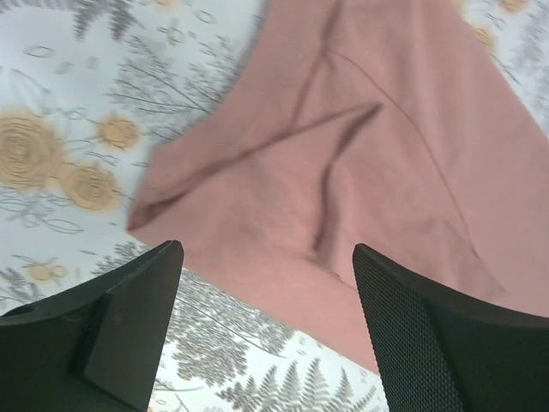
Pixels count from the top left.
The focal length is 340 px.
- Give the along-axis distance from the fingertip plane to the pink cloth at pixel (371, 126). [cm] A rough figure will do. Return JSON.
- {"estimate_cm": 10}
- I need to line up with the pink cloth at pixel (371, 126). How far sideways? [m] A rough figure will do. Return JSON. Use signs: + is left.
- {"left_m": -0.07}
